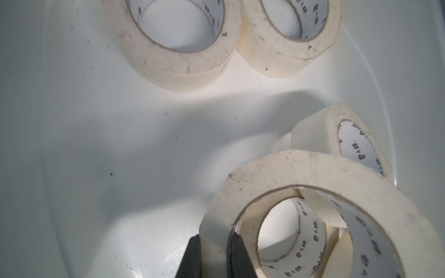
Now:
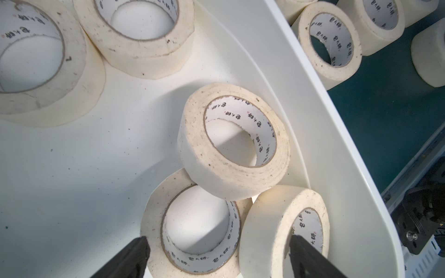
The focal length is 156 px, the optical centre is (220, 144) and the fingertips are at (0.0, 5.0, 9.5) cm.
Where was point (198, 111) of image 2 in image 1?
[334, 129]
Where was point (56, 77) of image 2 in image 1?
[210, 48]
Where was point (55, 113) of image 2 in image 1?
[191, 82]
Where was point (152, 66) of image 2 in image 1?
[282, 65]
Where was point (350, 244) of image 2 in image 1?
out of view
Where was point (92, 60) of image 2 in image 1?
[237, 41]
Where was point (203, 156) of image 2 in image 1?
[343, 172]
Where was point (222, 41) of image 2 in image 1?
[346, 62]
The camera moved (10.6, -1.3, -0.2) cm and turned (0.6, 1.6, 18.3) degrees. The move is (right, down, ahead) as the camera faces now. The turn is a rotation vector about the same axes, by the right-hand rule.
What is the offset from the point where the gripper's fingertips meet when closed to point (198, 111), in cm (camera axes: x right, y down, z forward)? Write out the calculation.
In image 1: (334, 129)
Lens distortion: small
Corrected for the turn = (334, 129) rotated by (-0.6, -1.6, -18.3) degrees = (317, 97)
Shift in x = 317 - 198 = 119 px
Pixels from centre = 317 - 220 = 97 px
Depth = (focal length · move right - pixels from centre · move ahead) / shift = (156 · 10.6 - 97 · (-0.2)) / 119 = (1653.6 - (-19.4)) / 119 = 1673 / 119 = 14.1 cm
Right of the camera ≈ -1.9 cm
Down from the camera ≈ -2.8 cm
Offset = (right, down, depth) - fingertips = (-1.9, -2.8, 14.1) - (0.0, 5.0, 9.5) = (-1.9, -7.8, 4.6) cm
Between the fingers? no
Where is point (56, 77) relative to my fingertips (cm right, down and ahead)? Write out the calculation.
In image 1: (210, 48)
Lens distortion: small
Corrected for the turn = (210, 48) rotated by (-0.6, -1.6, -18.3) degrees = (176, 58)
Shift in x = 176 - 56 = 120 px
Pixels from centre = 176 - 220 = -44 px
Depth = (focal length · move right - pixels from centre · move ahead) / shift = (156 · 10.6 - (-44) · (-0.2)) / 120 = (1653.6 - 8.8) / 120 = 1644.8 / 120 = 13.7 cm
Right of the camera ≈ -14.4 cm
Down from the camera ≈ -5.6 cm
Offset = (right, down, depth) - fingertips = (-14.4, -5.6, 13.7) - (0.0, 5.0, 9.5) = (-14.4, -10.6, 4.2) cm
Between the fingers? no
